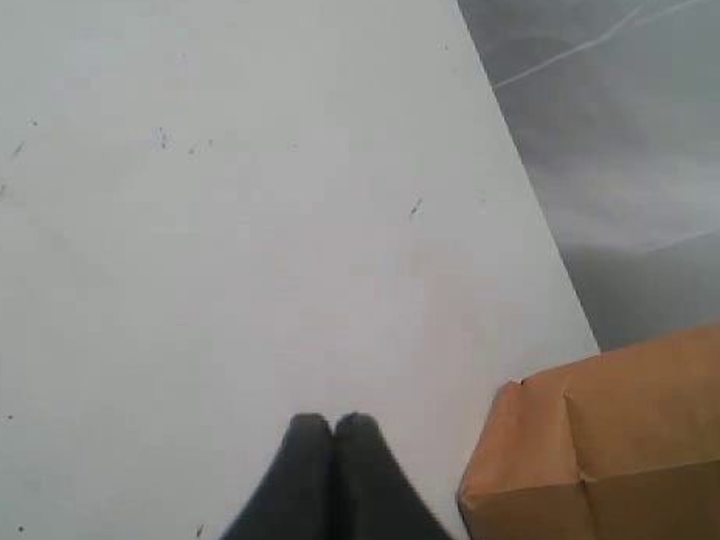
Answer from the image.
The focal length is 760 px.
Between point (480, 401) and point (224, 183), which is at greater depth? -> point (480, 401)
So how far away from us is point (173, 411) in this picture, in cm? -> 26.0 cm
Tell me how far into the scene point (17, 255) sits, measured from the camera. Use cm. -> 22.2 cm
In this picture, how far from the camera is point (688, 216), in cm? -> 75.2 cm
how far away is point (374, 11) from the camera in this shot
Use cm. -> 51.1 cm
